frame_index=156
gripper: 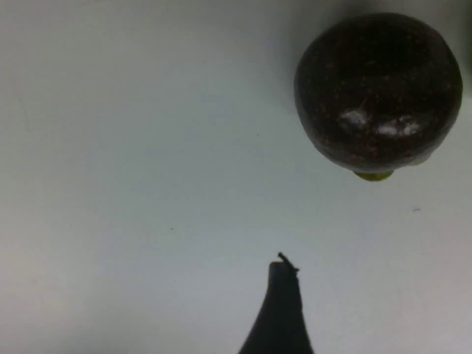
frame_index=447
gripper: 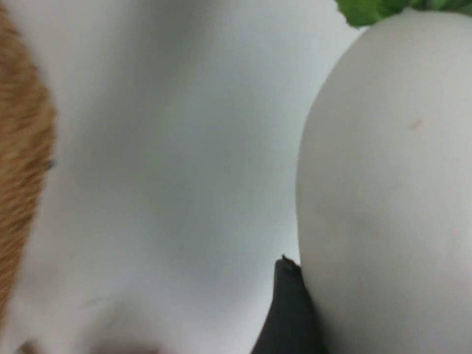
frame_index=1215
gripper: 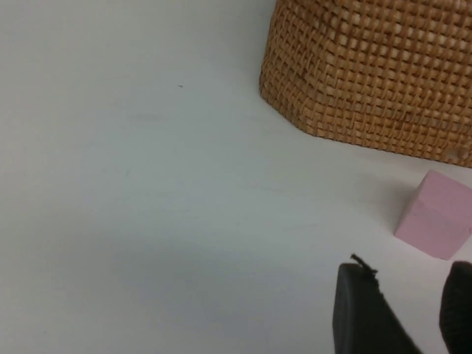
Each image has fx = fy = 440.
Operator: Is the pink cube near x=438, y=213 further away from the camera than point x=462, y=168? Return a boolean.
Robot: False
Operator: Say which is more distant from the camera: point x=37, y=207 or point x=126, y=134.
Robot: Point x=126, y=134.
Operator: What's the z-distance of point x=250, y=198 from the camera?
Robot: About 27.6 cm.
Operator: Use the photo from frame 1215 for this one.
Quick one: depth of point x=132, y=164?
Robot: About 27.9 cm.
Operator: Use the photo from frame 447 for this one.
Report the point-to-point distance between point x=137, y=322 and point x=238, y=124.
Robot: About 9.8 cm.
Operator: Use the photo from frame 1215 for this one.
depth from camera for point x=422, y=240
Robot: About 26.6 cm.
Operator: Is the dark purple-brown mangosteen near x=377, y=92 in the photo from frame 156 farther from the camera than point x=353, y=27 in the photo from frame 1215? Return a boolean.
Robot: False
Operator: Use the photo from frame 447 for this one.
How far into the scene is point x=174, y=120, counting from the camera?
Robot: About 17.1 cm.
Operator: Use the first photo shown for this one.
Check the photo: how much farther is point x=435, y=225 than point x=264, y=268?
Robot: About 12.5 cm.
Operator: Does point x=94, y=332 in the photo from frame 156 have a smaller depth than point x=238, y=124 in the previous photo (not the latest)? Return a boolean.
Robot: False
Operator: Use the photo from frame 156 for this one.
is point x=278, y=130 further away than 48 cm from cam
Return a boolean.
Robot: False
